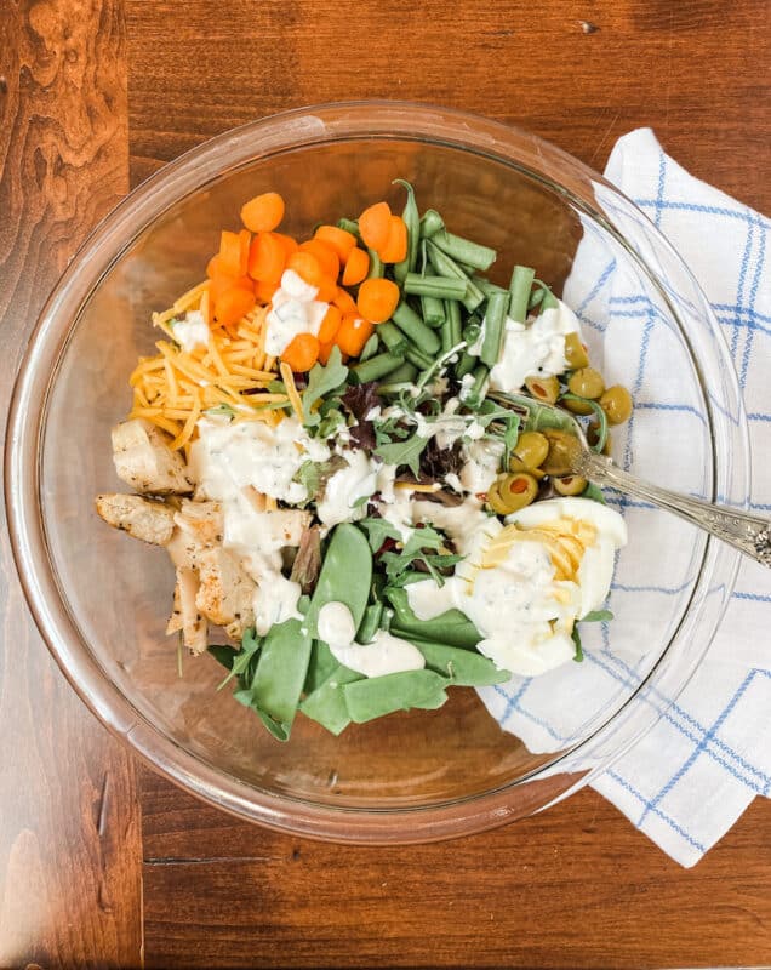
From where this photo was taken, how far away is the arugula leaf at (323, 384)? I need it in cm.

approx. 47.6 centimetres

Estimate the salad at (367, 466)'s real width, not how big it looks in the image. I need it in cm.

approx. 19.6 centimetres

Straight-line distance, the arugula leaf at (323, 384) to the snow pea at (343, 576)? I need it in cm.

approx. 7.2 centimetres

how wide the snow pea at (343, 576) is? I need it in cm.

approx. 1.9 centimetres

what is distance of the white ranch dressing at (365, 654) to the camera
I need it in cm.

approx. 48.2 centimetres

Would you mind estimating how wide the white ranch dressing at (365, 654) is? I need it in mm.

approx. 18 millimetres

